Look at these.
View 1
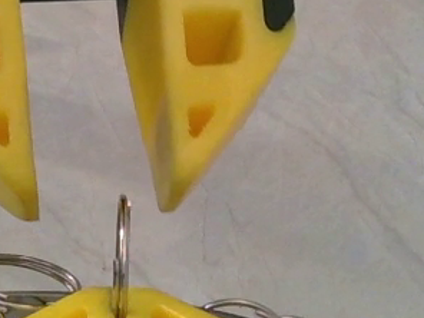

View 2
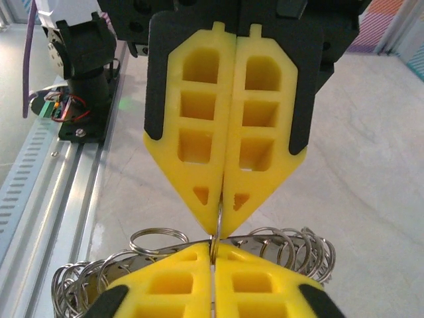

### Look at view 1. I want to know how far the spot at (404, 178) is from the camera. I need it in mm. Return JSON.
{"result_mm": 484}

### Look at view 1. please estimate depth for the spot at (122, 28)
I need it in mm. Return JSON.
{"result_mm": 150}

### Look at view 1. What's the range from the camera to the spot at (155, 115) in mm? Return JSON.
{"result_mm": 110}

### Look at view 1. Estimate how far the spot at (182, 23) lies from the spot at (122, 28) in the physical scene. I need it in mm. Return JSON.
{"result_mm": 56}

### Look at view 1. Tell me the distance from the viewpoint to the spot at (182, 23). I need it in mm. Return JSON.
{"result_mm": 99}

